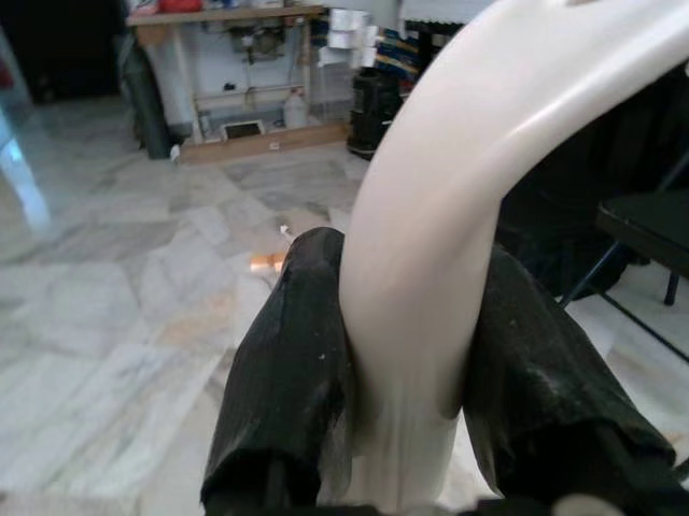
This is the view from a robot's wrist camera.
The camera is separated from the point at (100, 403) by 0.97 metres.
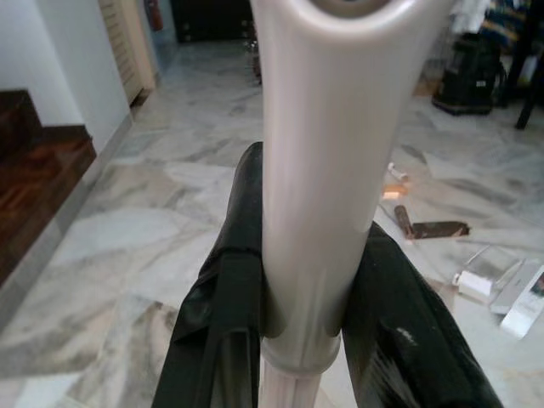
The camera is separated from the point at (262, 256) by 0.07 metres.
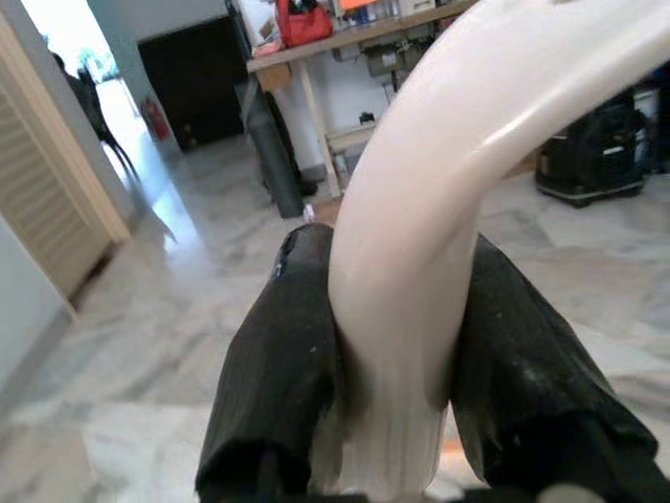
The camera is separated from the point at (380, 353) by 0.06 metres.
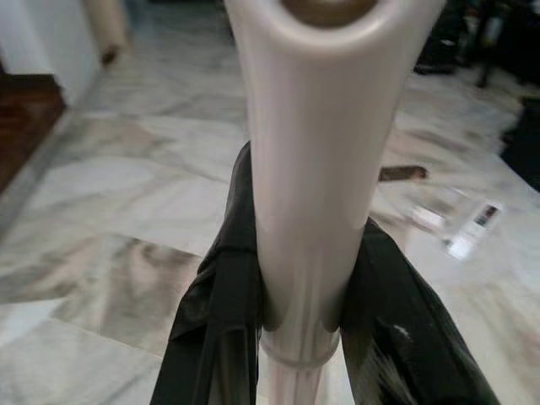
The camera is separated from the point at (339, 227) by 0.06 metres.
